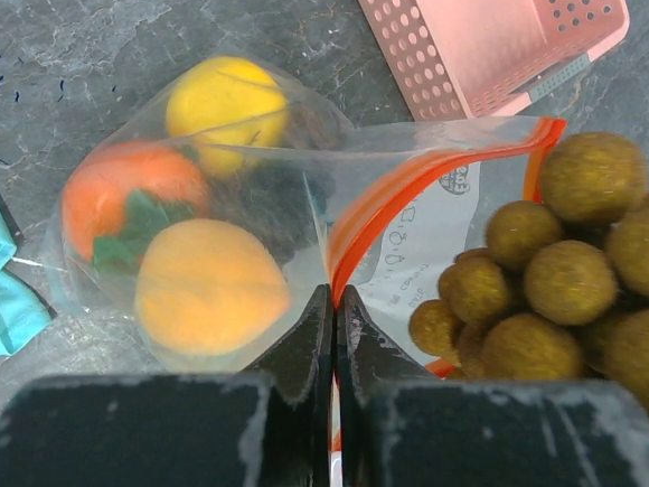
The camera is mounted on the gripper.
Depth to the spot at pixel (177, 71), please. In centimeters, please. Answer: Roughly 32.4 centimeters.
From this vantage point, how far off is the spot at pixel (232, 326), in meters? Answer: Roughly 0.283 meters.
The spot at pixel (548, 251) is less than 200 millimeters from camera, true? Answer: Yes.
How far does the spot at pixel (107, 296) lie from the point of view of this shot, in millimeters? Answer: Roughly 321 millimeters.
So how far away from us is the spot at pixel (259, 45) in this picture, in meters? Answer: Roughly 0.344 meters.
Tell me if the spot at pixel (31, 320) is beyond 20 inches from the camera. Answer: No.
